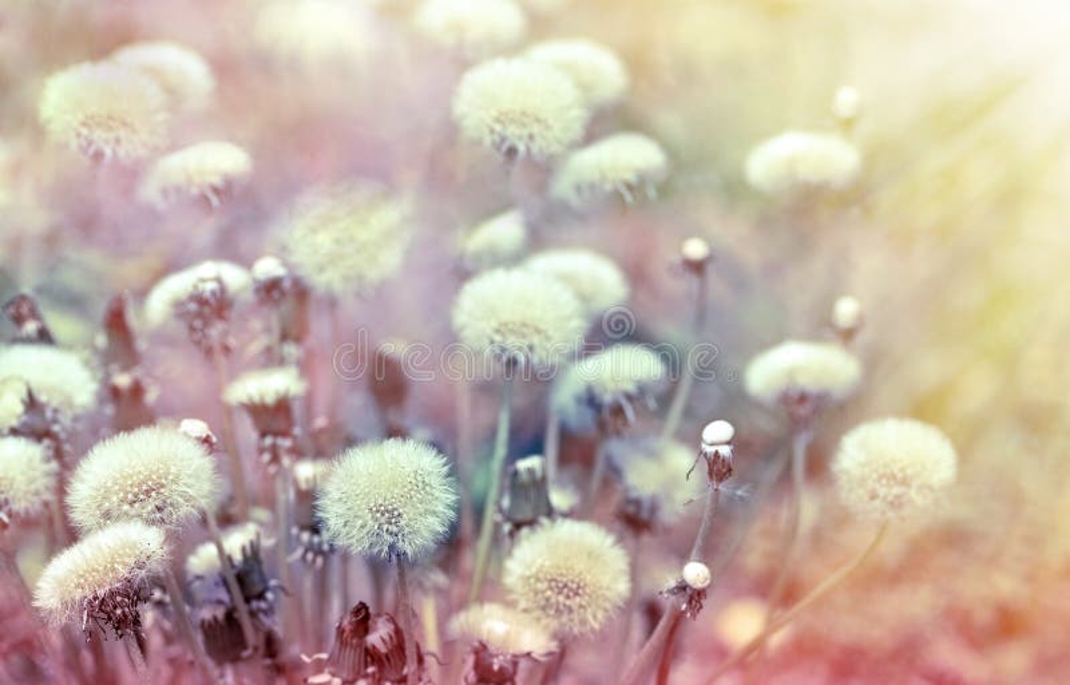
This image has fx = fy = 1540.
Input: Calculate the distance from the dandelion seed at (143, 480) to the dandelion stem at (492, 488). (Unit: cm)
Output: approx 13.7cm
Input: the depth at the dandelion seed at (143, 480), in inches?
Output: The camera is 17.3in from the dandelion seed at (143, 480).
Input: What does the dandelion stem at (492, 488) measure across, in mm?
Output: Somewhere near 5mm.
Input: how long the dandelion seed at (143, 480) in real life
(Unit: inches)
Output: Roughly 1.7in at its longest.
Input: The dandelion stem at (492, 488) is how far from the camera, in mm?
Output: 536mm from the camera.
